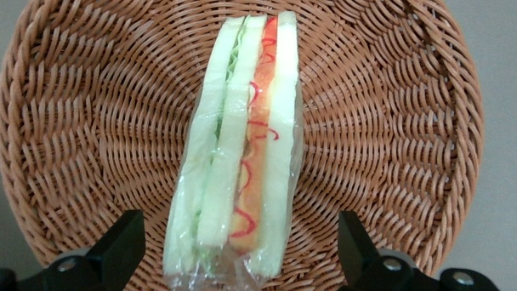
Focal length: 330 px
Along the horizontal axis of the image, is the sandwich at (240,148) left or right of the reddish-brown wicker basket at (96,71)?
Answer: right
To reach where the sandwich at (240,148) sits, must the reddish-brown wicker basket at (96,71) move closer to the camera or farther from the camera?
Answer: closer
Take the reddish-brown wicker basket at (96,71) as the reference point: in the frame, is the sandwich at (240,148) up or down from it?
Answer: down
